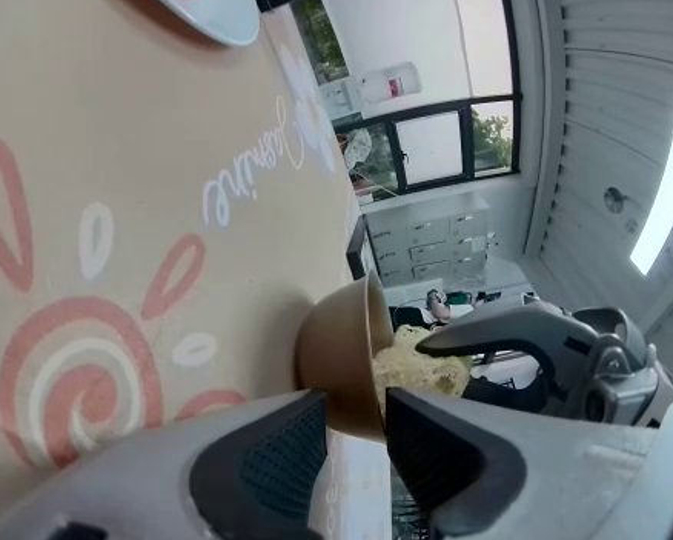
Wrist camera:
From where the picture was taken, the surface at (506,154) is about 231 cm away.
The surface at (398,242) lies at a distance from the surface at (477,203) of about 98 cm.
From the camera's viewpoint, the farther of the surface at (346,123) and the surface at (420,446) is the surface at (346,123).
